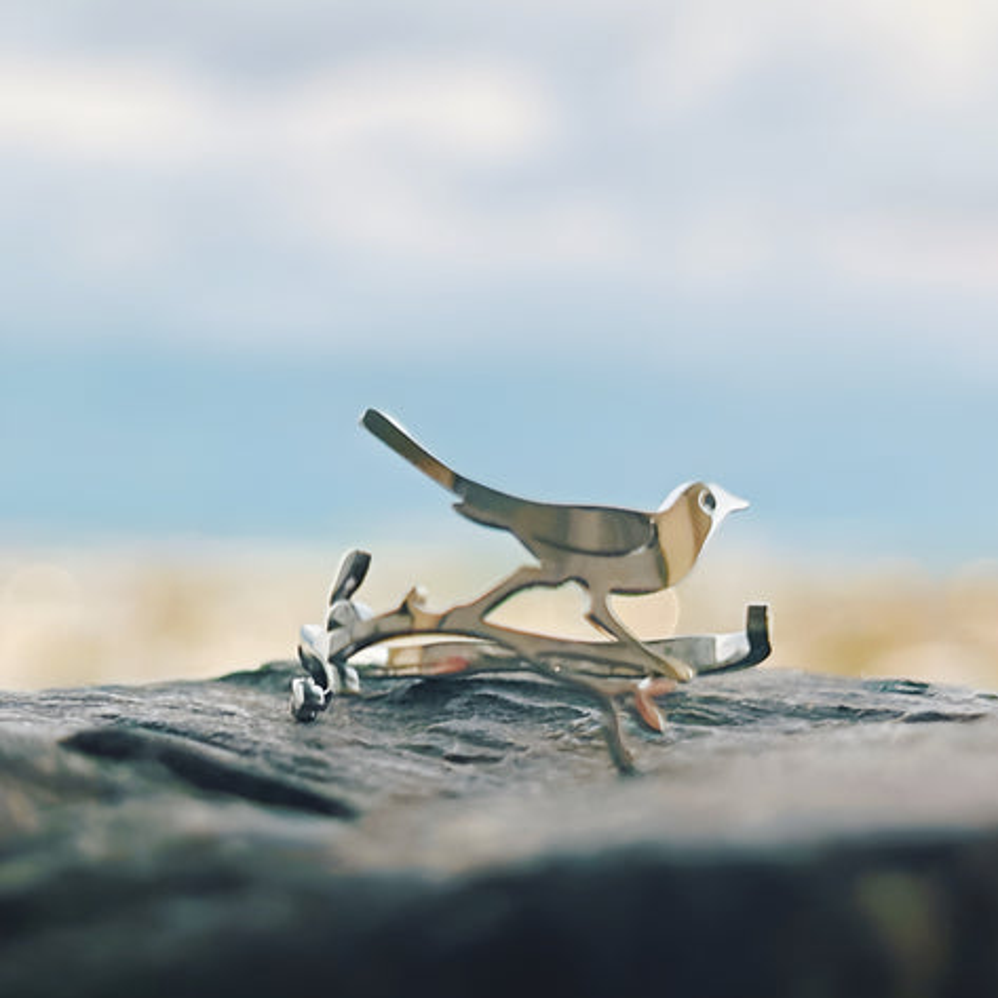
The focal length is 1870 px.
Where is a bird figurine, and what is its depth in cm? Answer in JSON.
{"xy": [583, 541], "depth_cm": 21.5}
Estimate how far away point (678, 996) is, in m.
0.159
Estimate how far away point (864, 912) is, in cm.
16.1
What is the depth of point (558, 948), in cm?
15.9
